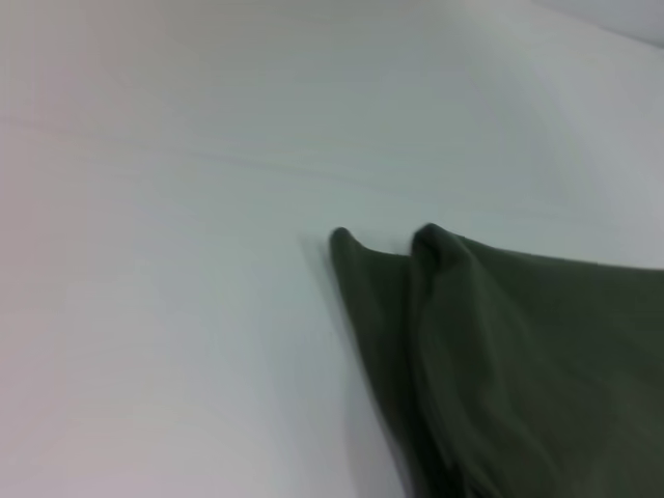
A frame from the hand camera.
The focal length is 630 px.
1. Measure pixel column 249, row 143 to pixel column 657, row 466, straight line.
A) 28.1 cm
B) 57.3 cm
A
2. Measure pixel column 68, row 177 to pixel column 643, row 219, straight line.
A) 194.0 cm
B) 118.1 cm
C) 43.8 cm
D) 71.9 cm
C
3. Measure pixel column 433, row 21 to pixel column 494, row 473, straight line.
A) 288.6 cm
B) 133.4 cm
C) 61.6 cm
C
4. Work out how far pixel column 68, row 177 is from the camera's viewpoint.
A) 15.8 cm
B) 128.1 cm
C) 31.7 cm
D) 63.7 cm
C
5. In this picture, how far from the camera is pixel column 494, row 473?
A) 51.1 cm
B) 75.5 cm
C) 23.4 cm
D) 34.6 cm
C
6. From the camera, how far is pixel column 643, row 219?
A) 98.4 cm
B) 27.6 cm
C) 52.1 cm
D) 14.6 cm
C
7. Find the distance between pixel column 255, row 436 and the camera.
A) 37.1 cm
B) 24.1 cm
B
